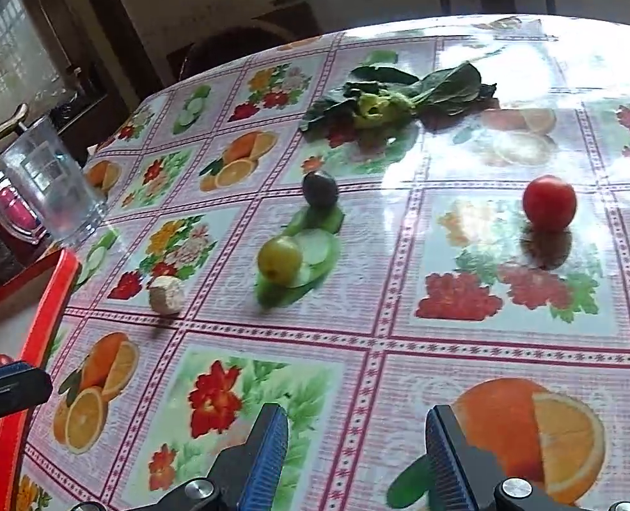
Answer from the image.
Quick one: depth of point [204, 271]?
about 0.266 meters
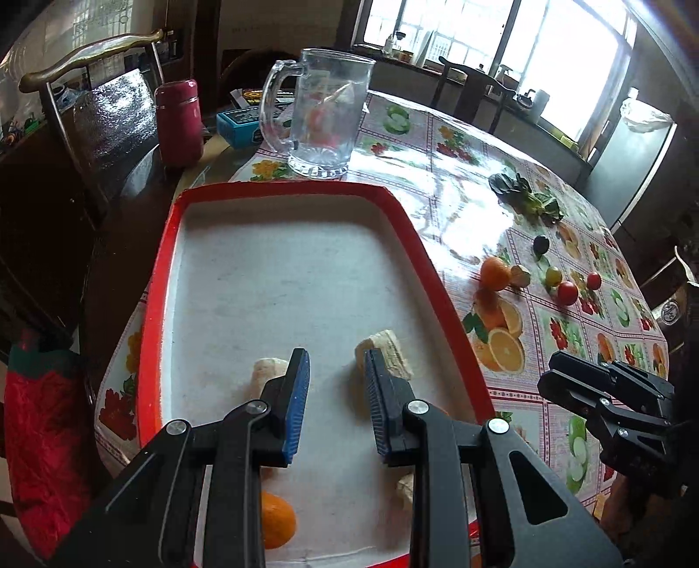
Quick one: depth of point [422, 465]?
about 0.055 meters
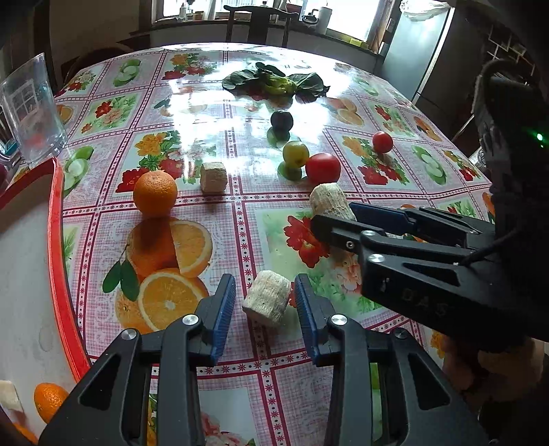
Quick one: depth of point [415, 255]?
about 0.077 meters
